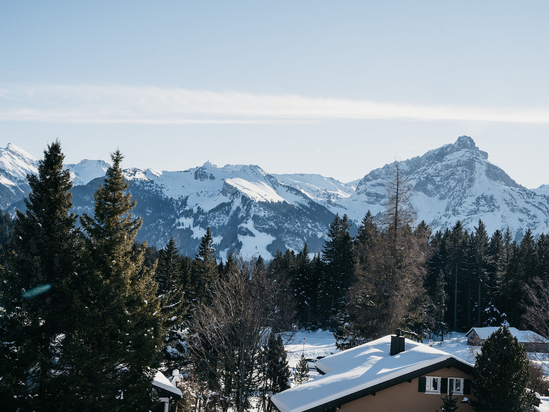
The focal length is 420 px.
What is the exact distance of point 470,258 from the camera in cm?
6862

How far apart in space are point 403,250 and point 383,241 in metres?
1.36

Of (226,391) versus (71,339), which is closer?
(71,339)

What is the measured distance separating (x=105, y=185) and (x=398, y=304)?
18.1m

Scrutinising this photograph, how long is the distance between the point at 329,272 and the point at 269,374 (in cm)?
4373

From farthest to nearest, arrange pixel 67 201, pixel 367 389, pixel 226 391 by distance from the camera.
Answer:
pixel 226 391
pixel 67 201
pixel 367 389

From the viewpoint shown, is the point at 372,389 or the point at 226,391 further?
the point at 226,391

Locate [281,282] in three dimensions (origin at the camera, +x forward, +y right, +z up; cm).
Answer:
(5112, 88, -937)

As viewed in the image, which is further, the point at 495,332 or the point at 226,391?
the point at 226,391

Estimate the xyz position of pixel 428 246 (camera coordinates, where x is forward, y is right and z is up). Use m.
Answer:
(27.88, 10.23, -2.68)

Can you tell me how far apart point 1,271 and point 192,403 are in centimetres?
1348

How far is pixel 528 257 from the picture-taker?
61.2 meters

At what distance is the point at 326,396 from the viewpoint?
15592mm

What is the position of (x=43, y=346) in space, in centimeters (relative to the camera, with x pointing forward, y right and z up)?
(1735, -954, -579)

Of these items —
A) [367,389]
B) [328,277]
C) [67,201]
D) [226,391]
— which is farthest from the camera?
[328,277]

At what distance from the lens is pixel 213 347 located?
2459 cm

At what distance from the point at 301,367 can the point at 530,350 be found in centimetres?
2395

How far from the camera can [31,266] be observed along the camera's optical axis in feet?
57.6

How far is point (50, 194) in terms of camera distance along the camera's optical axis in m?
18.3

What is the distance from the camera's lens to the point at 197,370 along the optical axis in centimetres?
2753

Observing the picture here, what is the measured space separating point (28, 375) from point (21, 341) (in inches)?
53.0

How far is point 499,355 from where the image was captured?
16.0m

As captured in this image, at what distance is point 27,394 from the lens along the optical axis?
16.2m
